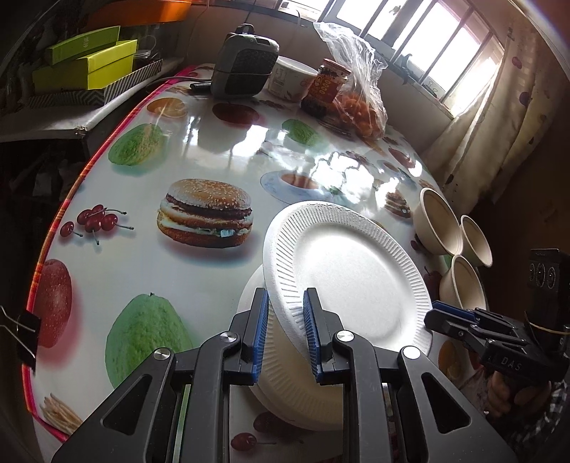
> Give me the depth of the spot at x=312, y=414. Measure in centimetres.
11.7 centimetres.
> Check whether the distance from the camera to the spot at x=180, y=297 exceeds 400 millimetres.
No.
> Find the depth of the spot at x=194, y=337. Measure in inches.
5.6 inches.
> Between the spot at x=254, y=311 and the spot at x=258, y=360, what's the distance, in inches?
1.1 inches.
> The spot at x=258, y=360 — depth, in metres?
0.074 metres.
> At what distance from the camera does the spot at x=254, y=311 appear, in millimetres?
99 millimetres.
